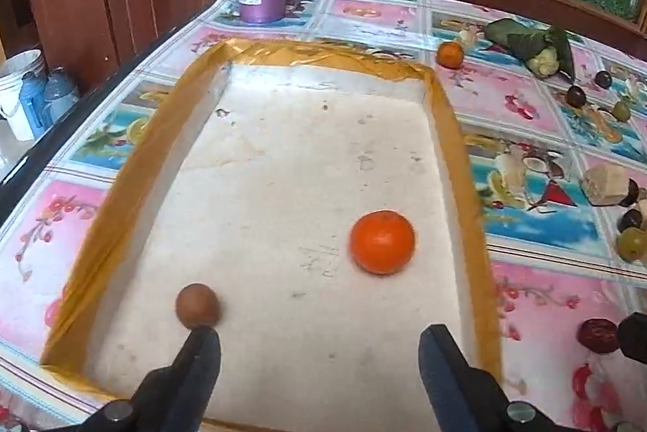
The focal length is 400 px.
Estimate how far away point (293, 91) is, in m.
0.326
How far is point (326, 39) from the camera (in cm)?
42.7
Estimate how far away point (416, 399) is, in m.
0.165
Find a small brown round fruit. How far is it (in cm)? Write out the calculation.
Position in the image: (197, 304)
Opposite edges: (174, 308), (222, 303)
Apparent size = √((222 - 174)² + (308 - 303)²) = 48 px
Physical size ≈ 2.3 cm
Depth = focal length · physical size / apparent size = 400 · 2.3 / 48 = 19.2 cm
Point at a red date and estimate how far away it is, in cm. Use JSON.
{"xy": [598, 334], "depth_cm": 17.6}
